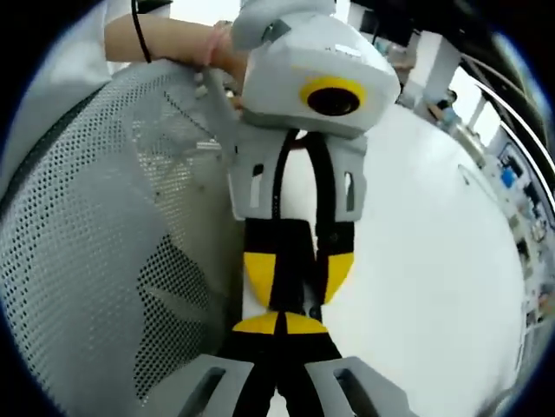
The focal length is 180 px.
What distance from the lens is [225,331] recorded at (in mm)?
149

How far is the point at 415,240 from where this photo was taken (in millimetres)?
191

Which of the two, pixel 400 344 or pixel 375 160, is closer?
pixel 400 344

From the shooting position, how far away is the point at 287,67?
4.8cm

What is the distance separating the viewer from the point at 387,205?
0.21 meters

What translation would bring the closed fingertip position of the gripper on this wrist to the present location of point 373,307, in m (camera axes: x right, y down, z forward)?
(0.079, 0.024, 0.017)

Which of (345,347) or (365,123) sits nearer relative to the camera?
(365,123)

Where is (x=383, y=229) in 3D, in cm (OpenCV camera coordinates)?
(12.5, 0.6, 19.3)

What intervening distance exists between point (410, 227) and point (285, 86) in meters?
0.23

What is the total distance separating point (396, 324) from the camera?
0.14 m

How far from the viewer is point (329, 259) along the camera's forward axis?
0.406ft

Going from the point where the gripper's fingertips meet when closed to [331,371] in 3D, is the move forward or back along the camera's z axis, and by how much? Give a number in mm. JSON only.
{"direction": "back", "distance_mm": 82}

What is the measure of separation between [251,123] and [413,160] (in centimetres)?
37.9

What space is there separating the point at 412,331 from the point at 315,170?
191 millimetres

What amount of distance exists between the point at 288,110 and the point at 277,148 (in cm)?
3.2

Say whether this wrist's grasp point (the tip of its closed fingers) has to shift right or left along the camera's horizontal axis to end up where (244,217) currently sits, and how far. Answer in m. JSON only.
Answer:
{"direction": "left", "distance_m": 0.033}

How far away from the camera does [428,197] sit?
244mm

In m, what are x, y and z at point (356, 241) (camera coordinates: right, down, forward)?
(0.083, 0.017, 0.181)

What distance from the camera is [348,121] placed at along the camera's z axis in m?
0.08

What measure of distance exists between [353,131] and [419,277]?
0.604ft

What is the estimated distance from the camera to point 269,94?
0.06 m

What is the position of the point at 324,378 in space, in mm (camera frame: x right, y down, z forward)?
(15, 50, 43)

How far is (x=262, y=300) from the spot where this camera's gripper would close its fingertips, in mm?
23

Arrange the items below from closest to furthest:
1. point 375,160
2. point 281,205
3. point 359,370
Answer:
point 359,370, point 281,205, point 375,160

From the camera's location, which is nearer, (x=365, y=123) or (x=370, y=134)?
(x=365, y=123)

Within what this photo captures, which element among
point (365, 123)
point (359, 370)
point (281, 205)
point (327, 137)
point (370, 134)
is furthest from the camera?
point (370, 134)

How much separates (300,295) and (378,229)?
0.13 m
